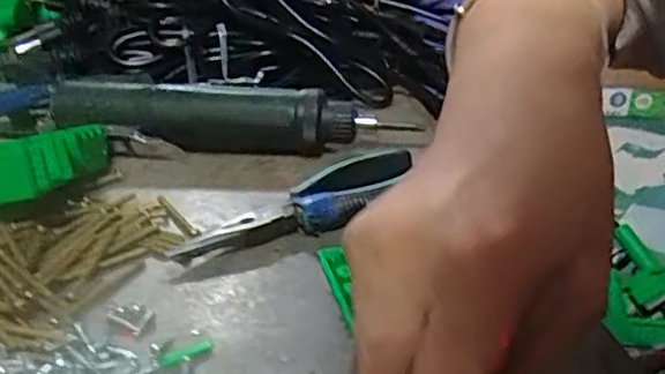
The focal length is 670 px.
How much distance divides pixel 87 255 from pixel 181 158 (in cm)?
12.6

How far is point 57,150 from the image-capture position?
0.362 meters

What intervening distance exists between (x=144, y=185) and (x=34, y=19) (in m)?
0.257

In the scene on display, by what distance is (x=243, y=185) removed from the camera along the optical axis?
16.76 inches

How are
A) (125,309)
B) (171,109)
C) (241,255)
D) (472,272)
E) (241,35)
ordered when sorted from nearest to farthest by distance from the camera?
(472,272) < (125,309) < (241,255) < (171,109) < (241,35)

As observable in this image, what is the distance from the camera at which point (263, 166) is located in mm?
444

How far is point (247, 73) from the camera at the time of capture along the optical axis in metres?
0.550

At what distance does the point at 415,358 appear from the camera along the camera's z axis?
0.168m

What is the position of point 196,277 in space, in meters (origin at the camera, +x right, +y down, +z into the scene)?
(-0.067, 0.045, 0.329)

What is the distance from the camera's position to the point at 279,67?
1.816 ft

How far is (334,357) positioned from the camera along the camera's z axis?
0.275m

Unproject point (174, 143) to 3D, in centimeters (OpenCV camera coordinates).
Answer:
(-10.6, -2.9, 44.9)

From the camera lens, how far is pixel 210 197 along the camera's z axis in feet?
1.317

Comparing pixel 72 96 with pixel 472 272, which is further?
pixel 72 96

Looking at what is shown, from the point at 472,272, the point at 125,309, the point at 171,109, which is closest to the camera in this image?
the point at 472,272

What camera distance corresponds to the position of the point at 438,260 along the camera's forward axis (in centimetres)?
17.0

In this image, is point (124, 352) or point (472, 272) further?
point (124, 352)

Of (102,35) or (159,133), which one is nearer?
(159,133)

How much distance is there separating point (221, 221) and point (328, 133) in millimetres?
101

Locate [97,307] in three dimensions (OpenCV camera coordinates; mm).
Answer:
(-108, 55, 308)

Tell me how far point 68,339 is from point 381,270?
0.166 meters

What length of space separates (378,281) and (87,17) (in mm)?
469
